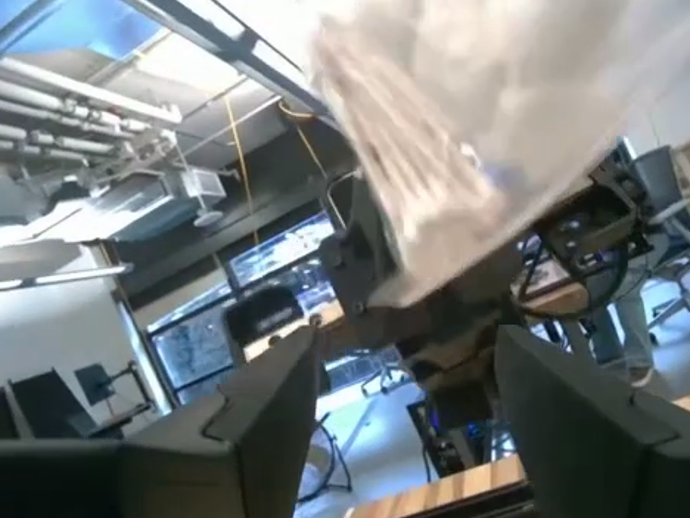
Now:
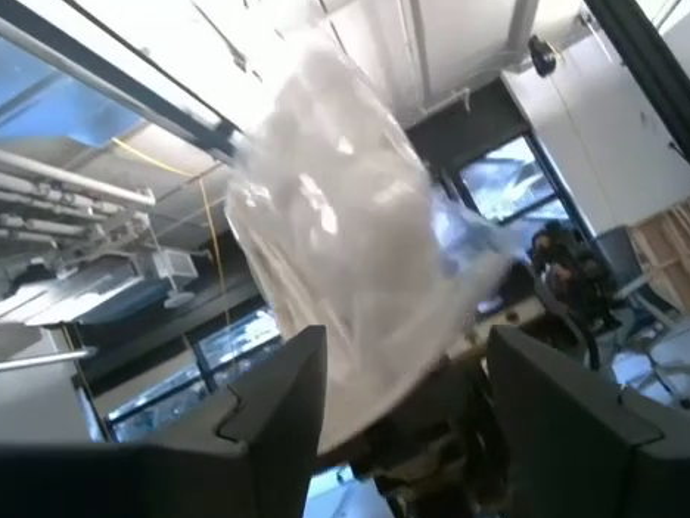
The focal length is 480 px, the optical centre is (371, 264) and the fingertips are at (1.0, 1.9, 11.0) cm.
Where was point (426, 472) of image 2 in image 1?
[462, 359]
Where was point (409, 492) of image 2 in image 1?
[442, 379]
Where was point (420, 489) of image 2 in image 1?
[452, 378]
